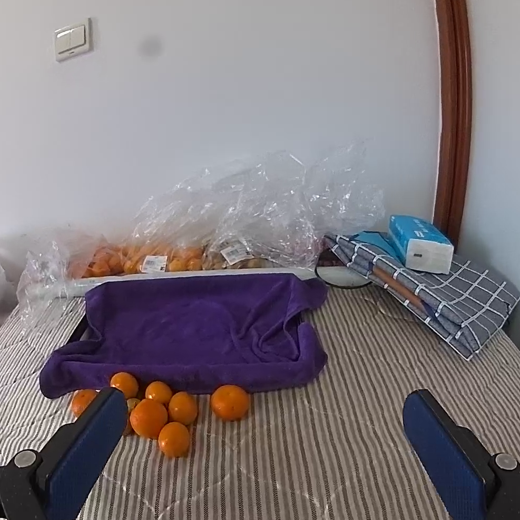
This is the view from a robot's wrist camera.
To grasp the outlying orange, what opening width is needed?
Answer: 4.3 cm
